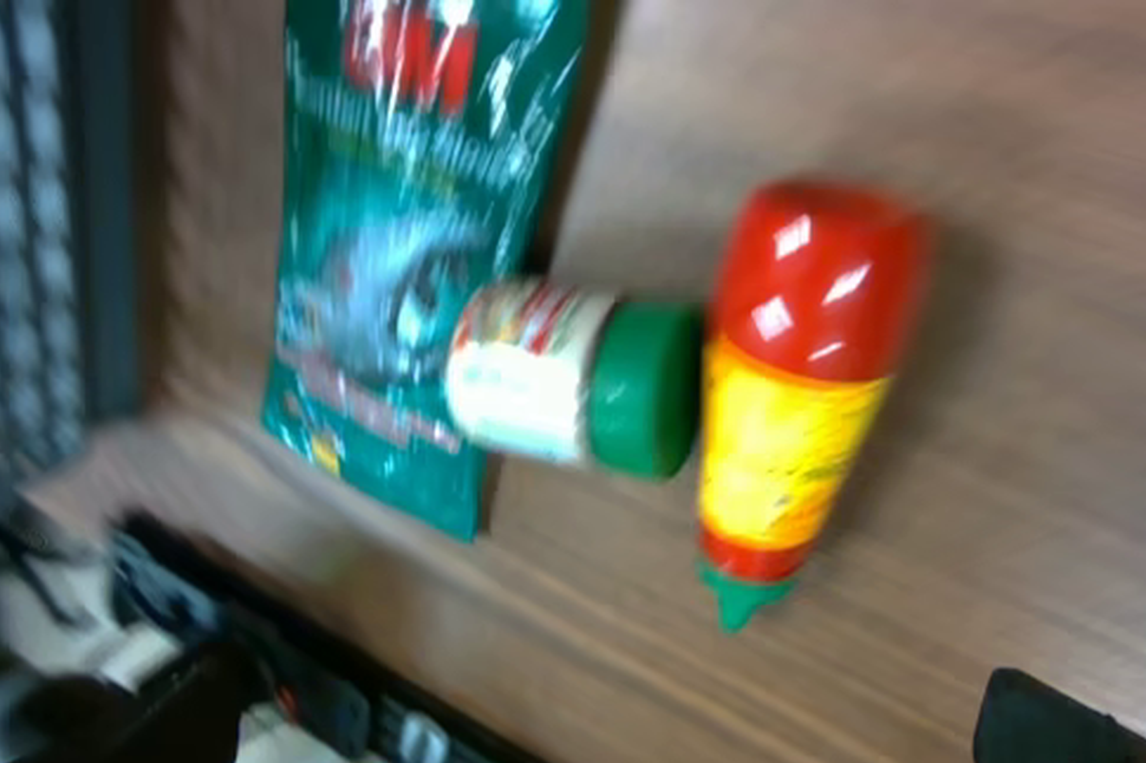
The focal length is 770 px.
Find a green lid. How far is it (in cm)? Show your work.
Position in the image: (648, 357)
Opposite edges: (639, 477), (651, 302)
Size in the image = sqrt((651 - 639)**2 + (477 - 302)**2) = 175 px
Actual size ~ 6.1 cm
Depth = focal length * actual size / size in the image = 770 * 6.1 / 175 = 26.8 cm
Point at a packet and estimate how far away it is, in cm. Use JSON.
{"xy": [428, 90], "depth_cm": 29.4}
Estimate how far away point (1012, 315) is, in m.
0.254
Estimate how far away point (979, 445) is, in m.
0.274
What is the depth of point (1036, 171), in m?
0.236
